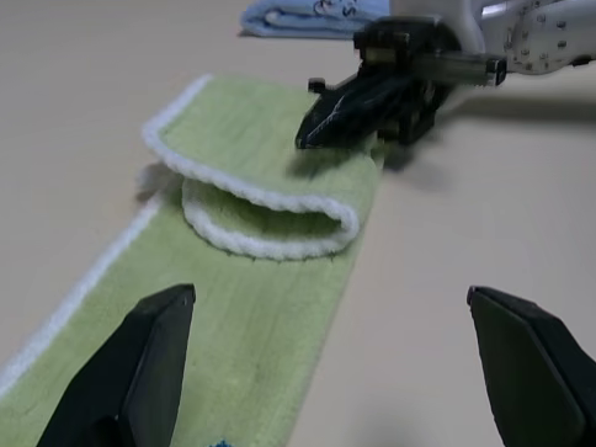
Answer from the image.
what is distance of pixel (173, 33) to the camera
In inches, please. 22.3 in or so.
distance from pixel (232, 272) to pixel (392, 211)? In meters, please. Roughly 0.107 m in a straight line.
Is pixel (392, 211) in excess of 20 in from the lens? No.
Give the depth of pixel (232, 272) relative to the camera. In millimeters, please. Somewhere near 240 mm.
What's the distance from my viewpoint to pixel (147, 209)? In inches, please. It's about 11.2 in away.
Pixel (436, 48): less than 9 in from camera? No.
